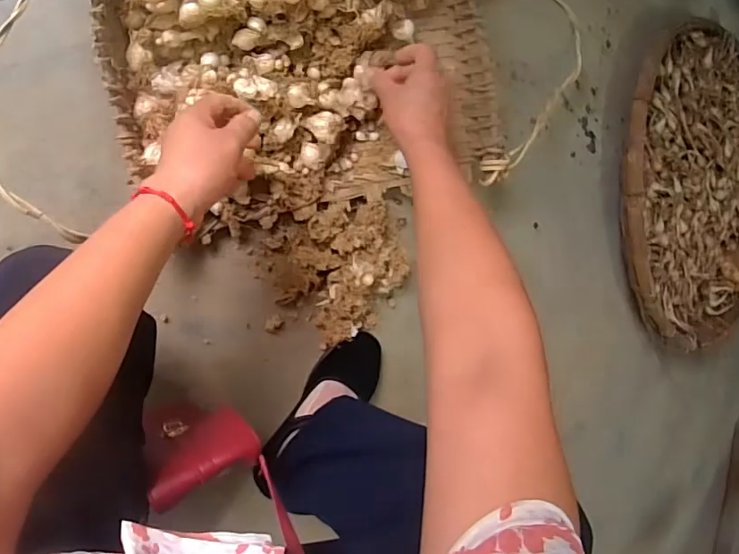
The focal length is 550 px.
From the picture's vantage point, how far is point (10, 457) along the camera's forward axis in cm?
22.7

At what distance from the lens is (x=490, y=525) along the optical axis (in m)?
0.258

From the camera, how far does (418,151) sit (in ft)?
1.544

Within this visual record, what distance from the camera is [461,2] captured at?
0.551 meters

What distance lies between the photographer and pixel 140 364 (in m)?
0.387

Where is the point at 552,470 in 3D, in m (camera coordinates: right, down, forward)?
(0.110, 0.105, 0.289)

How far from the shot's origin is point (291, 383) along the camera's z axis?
0.667m

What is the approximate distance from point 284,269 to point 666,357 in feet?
2.440

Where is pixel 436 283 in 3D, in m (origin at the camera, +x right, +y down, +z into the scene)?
(0.049, 0.005, 0.395)

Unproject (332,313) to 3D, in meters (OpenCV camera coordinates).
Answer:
(-0.044, 0.043, 0.648)

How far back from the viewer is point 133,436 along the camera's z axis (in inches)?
14.88

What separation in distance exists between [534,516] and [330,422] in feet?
1.133

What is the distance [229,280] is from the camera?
2.023ft

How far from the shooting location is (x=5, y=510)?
219 mm
